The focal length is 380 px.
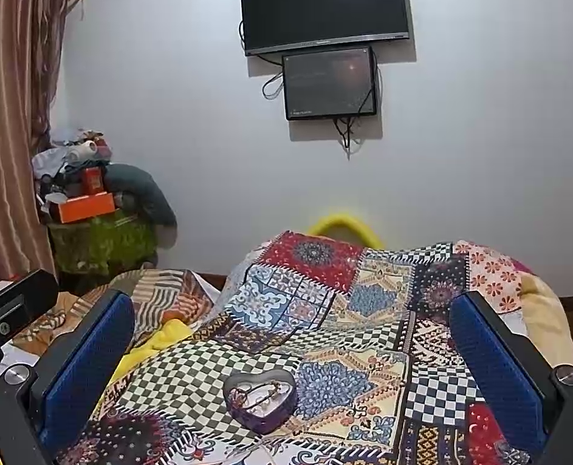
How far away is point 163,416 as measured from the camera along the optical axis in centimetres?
44.7

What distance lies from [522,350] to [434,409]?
421 mm

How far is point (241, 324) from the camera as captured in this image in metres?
0.744

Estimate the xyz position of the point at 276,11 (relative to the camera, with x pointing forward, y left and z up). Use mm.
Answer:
(1425, 46, 949)

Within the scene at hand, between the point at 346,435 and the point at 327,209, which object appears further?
the point at 327,209

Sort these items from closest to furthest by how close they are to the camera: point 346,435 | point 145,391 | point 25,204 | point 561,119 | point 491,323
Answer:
point 491,323, point 346,435, point 145,391, point 561,119, point 25,204

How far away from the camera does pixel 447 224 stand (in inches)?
61.46

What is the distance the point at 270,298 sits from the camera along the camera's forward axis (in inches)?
32.62

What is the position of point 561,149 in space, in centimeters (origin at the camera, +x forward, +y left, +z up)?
(128.4, -119.4, 32.3)

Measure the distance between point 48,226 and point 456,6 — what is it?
220.7 centimetres

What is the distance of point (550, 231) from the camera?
55.42 inches

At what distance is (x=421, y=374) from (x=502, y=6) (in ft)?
4.943

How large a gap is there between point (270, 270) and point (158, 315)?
487 millimetres

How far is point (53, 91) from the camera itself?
191.8 cm

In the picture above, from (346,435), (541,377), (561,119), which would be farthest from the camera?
(561,119)

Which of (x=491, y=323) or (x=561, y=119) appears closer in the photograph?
(x=491, y=323)

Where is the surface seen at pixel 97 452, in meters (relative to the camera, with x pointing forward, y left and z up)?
(0.381, 0.240, -0.293)

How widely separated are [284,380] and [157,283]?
36.42 inches

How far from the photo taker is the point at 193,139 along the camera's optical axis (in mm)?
1816

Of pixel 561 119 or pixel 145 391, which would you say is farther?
pixel 561 119

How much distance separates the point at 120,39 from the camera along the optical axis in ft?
5.858

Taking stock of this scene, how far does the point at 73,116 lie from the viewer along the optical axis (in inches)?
80.22

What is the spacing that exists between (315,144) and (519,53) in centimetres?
100.8
